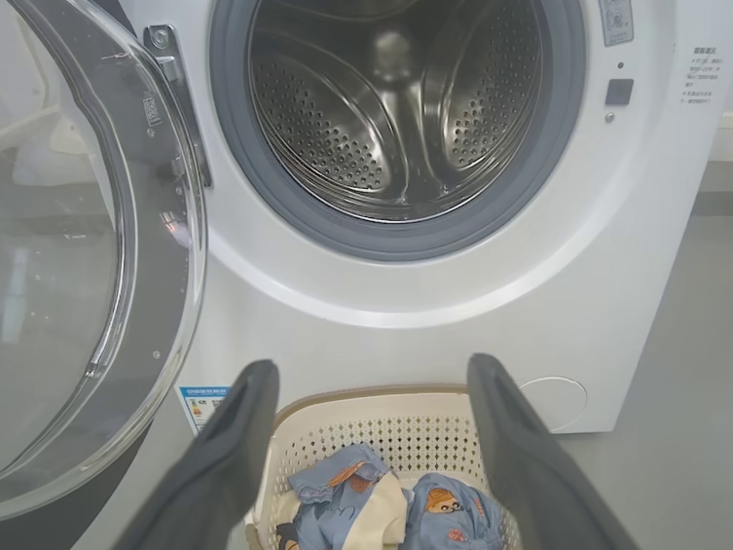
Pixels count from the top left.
1. What's the range from the camera to the spot at pixel <680, 157>?
Options: 70.0 centimeters | 44.0 centimeters
44.0 centimeters
2. What's the camera depth reading for the spot at pixel <301, 338>?
Options: 33.0 centimeters | 56.4 centimeters | 96.2 centimeters | 19.4 centimeters
56.4 centimeters
3. How far does the camera sit from the spot at pixel <416, 526>?
Options: 71.9 centimeters | 146.1 centimeters | 102.5 centimeters | 50.5 centimeters
50.5 centimeters
